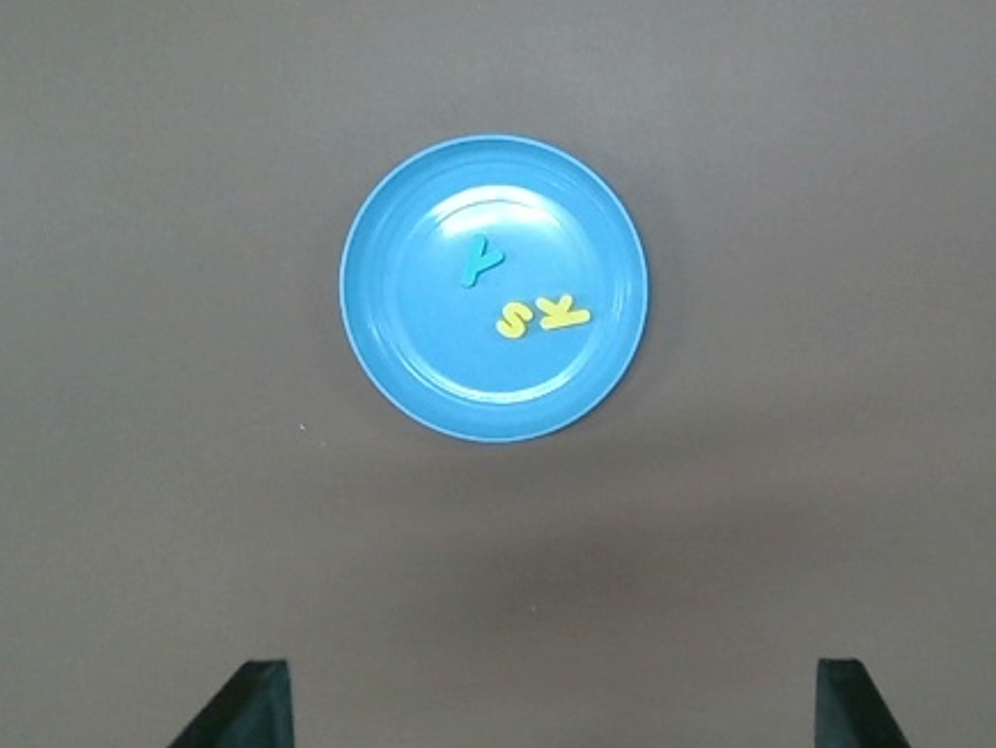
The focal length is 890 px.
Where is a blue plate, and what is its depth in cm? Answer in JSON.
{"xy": [492, 262], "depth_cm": 58.5}
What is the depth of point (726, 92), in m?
0.582
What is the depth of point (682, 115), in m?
0.583
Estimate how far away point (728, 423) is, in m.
0.607
